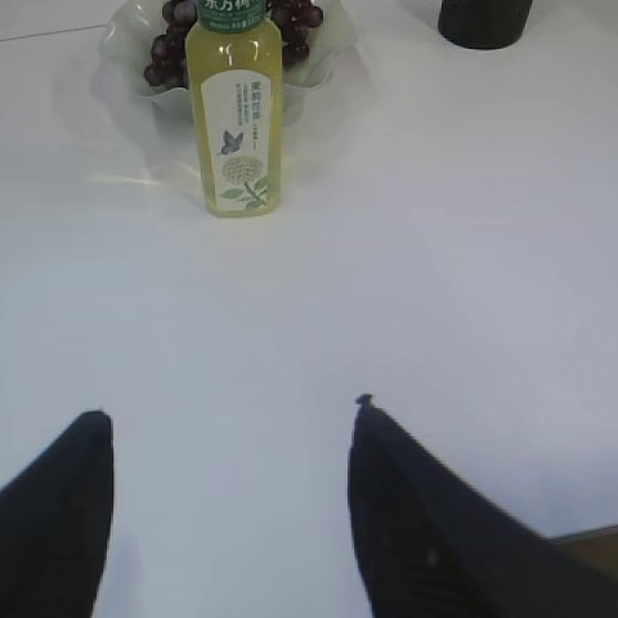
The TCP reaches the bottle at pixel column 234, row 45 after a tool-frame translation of 5 millimetres right, 72 millimetres up and 307 millimetres forward.
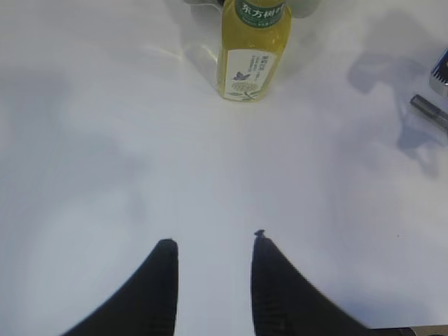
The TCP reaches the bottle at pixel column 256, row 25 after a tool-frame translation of 36 millimetres right, 72 millimetres up and 226 millimetres forward.
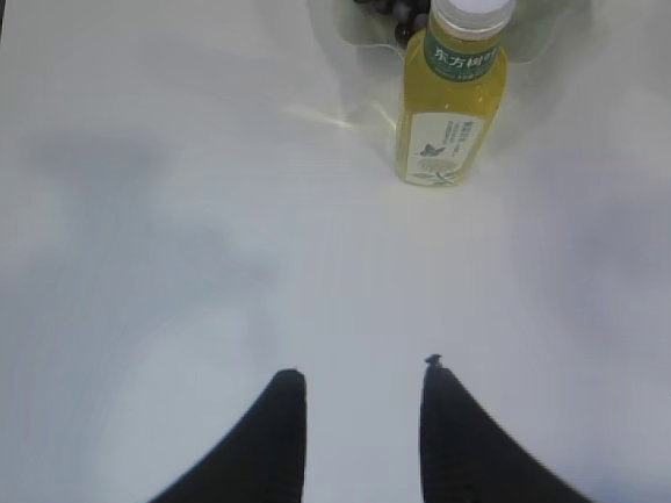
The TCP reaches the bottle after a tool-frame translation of 51 millimetres right, 63 millimetres up and 221 millimetres forward.
